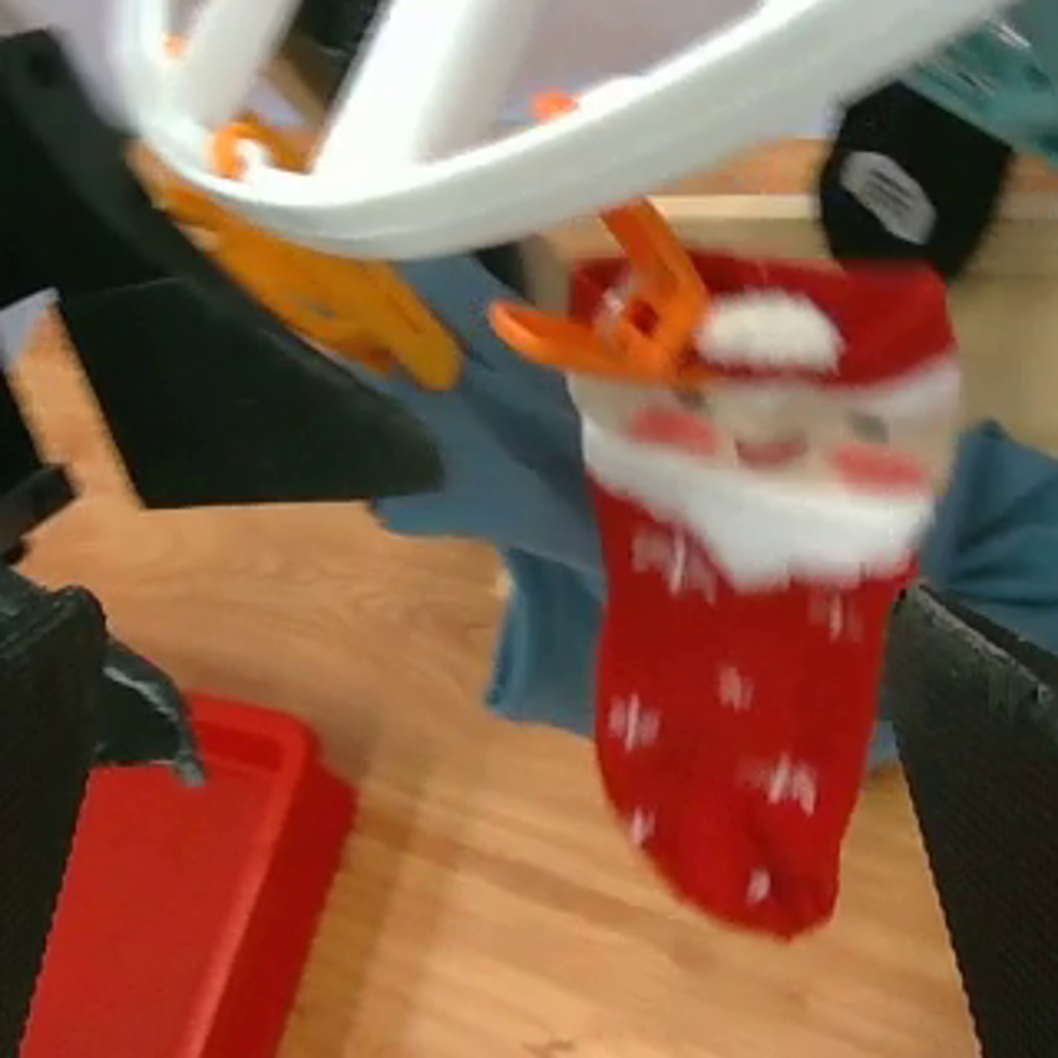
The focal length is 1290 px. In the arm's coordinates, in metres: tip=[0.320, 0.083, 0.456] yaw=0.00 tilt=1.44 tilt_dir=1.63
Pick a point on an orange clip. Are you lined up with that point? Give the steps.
Orange clip: pixel (643, 335)
Going straight down, the gripper lands at: (988, 1050)
Gap right in the picture ≈ 0.007 m, after correcting for the viewing angle (in raw pixels, the point is left of the landing spot)
Gap up in the picture ≈ 0.064 m
Picture right, in the arm's axes = (cos(yaw), sin(yaw)) = (cos(0.00), sin(0.00)) = (1.000, 0.000)
Picture up, in the arm's axes = (-sin(yaw), cos(yaw)) = (0.000, 1.000)
Move = gap right × picture right + gap up × picture up = 0.007 × (1.000, 0.000) + 0.064 × (0.000, 1.000) = (0.007, 0.064) m
Goal = tip + move = (0.320, 0.083) + (0.007, 0.064) = (0.327, 0.147) m
Distance to move = √(0.007² + 0.064²) = 0.064 m
Lined up (within 0.02 m)? 0.064 ≥ 0.02, so no
